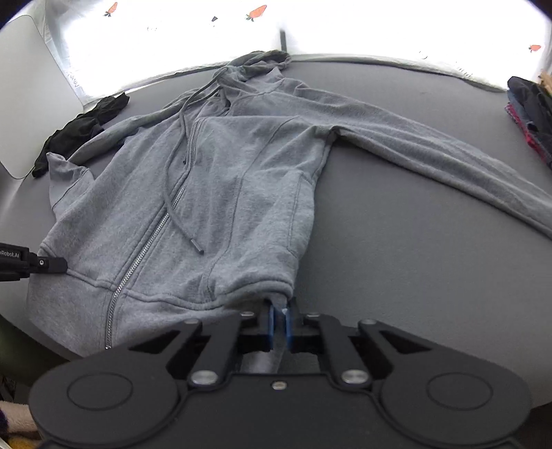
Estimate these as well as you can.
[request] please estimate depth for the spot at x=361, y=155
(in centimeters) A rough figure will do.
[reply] 29 cm.
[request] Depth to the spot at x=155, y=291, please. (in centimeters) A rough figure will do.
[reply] 17 cm.
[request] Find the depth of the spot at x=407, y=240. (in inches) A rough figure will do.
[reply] 8 in.
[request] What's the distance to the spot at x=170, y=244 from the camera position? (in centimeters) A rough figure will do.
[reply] 21 cm.
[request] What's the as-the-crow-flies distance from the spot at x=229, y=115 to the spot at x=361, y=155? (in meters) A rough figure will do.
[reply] 0.22 m.
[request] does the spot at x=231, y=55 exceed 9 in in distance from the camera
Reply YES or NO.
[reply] YES.
